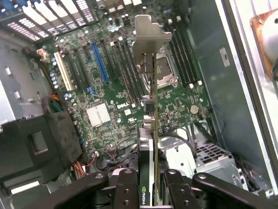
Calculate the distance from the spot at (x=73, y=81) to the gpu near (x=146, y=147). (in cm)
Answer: 29.5 centimeters.
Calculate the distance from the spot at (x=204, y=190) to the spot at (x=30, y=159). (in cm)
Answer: 24.3 centimeters.
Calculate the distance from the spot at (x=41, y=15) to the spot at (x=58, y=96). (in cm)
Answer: 15.2 centimeters.
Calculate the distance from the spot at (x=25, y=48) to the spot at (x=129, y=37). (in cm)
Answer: 20.7 centimeters.
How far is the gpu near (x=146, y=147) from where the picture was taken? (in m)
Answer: 0.134 meters.
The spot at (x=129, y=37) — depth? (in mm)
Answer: 381 millimeters.
